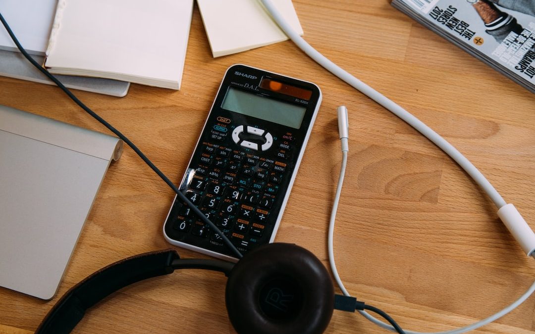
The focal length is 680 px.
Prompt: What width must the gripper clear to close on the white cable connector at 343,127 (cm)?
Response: Approximately 0.9 centimeters.

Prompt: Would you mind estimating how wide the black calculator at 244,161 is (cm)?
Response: Somewhere near 8.3 centimeters.

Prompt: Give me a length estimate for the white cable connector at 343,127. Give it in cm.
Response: Roughly 3.8 centimeters.

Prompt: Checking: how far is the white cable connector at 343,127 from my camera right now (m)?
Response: About 0.556 meters.

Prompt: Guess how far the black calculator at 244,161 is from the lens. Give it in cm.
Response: I'd estimate 55.0 centimeters.

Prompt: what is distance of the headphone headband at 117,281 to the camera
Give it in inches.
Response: Looks like 20.3 inches.

